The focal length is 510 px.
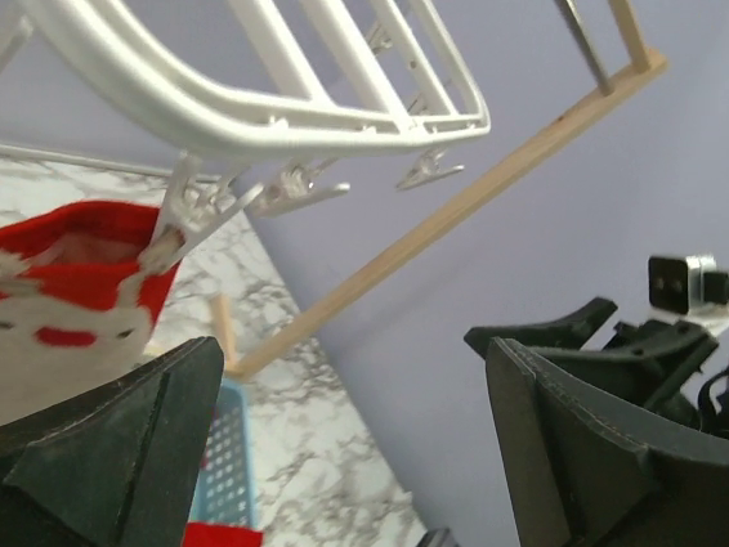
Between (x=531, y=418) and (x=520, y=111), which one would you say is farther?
(x=520, y=111)

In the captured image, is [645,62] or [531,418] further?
[645,62]

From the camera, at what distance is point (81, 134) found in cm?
69.7

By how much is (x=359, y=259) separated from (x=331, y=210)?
103 millimetres

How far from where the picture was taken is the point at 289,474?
0.666 meters

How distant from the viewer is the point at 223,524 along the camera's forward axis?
45.4 centimetres

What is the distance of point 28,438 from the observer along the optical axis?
0.076m

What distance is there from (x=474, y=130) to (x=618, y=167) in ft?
1.350

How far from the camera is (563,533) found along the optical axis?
3.50 inches

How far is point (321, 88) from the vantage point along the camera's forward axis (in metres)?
0.191

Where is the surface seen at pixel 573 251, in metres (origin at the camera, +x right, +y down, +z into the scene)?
(0.302, -0.031, 0.722)

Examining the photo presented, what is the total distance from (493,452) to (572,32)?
24.82 inches

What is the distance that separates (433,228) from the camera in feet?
1.726

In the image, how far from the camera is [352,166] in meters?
0.884

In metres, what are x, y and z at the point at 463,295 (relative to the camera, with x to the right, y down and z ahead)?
(0.158, 0.035, 0.806)

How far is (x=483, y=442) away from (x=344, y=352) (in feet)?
0.939

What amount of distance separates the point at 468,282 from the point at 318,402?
0.999 feet

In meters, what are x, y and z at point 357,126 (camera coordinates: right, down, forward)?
(-0.003, -0.060, 0.207)

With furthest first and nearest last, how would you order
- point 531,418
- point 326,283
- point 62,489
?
point 326,283
point 531,418
point 62,489

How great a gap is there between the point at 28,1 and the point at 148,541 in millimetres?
112

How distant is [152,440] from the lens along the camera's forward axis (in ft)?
0.337

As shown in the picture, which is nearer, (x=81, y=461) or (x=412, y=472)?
(x=81, y=461)

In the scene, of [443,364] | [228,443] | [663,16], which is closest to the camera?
[228,443]
